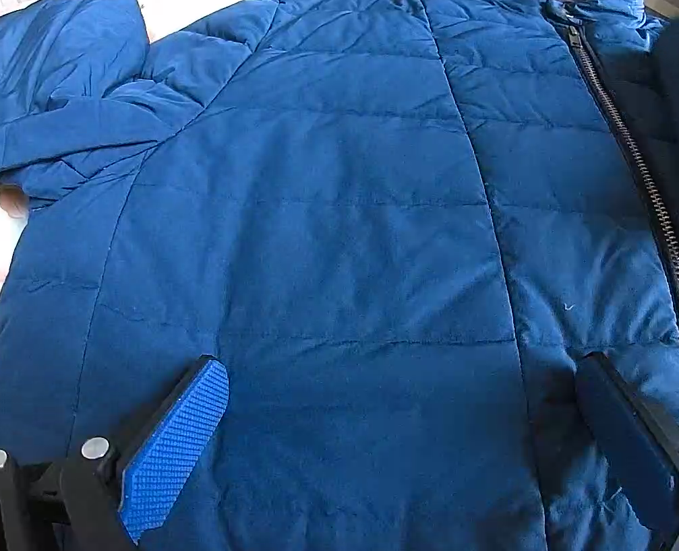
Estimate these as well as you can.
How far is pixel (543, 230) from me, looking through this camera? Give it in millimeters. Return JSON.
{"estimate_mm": 134}

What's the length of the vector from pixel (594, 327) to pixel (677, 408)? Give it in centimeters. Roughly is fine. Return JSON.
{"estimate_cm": 4}

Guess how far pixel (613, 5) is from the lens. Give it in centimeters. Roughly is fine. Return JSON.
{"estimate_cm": 21}

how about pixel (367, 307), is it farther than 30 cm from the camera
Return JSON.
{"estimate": false}

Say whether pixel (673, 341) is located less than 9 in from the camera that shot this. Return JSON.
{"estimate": true}

